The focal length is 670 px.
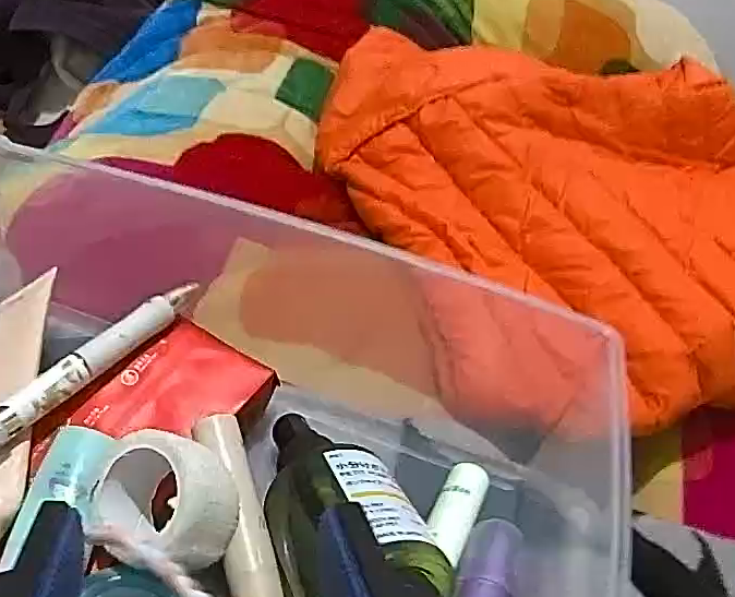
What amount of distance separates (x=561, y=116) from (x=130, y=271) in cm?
40.2

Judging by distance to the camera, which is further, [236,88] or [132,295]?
[236,88]

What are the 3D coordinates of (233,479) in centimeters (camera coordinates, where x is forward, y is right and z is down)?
(18.5, -3.7, 5.2)

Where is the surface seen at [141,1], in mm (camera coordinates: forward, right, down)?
(898, -312, -451)

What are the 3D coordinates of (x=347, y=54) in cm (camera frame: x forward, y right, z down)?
(65.3, -1.1, -24.6)

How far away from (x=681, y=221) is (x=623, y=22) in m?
0.41

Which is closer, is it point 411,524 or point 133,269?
point 411,524

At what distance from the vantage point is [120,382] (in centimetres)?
21.5

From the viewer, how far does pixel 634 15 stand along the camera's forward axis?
2.461ft

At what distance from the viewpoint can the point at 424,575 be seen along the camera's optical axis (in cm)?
15.8

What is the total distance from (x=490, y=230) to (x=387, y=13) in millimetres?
383

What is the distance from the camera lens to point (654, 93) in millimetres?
539

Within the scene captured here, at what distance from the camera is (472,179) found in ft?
1.63

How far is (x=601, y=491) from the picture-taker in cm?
17.3

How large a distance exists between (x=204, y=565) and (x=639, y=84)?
539mm

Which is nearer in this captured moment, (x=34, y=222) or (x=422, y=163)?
(x=34, y=222)

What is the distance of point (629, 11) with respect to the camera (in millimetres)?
749

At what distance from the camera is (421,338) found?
239 mm

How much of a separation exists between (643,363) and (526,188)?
15.4 centimetres

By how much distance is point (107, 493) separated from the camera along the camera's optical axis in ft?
0.56

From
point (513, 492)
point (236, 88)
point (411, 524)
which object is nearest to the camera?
point (411, 524)

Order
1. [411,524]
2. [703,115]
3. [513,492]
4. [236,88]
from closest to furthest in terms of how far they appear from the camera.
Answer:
1. [411,524]
2. [513,492]
3. [703,115]
4. [236,88]

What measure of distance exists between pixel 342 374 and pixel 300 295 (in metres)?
0.04
